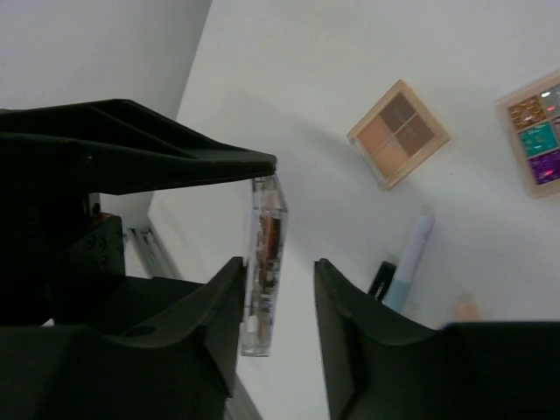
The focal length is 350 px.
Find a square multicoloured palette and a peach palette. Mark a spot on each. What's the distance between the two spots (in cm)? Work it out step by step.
Square multicoloured palette: at (529, 111), depth ≈ 22.1 cm
Peach palette: at (399, 133), depth ≈ 28.6 cm
Offset across the image ≈ 6.4 cm
Depth offset = 28.6 - 22.1 = 6.5 cm
Total distance = √(offset across the image² + depth offset²) = √(6.4² + 6.5²) = 9.1 cm
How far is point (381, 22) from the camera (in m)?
0.313
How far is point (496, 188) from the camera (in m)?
0.235
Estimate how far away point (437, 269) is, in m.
0.261
